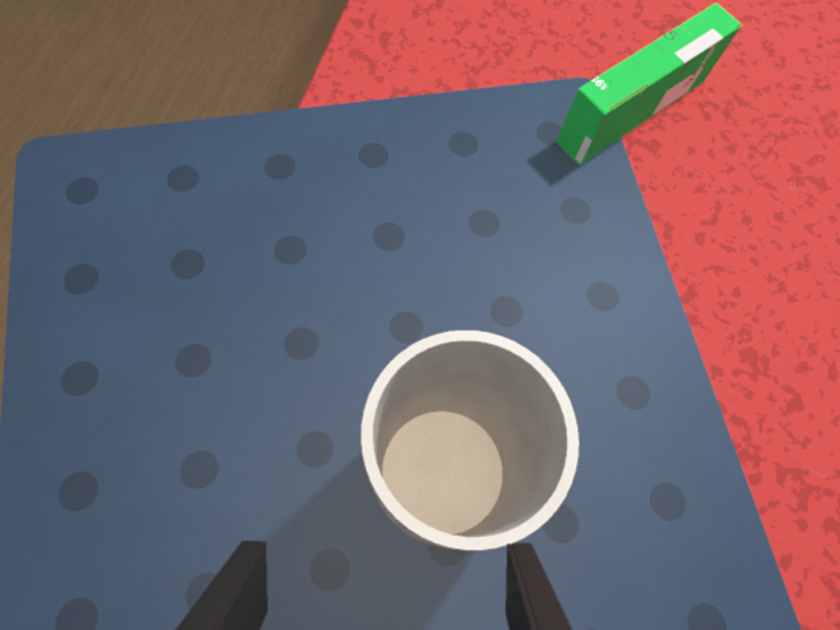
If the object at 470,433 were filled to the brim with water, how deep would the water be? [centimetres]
10.9
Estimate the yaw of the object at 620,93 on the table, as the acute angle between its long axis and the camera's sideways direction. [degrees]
37
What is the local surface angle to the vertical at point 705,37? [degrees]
89
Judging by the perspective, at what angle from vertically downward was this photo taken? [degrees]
21
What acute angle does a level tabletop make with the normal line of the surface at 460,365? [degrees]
1
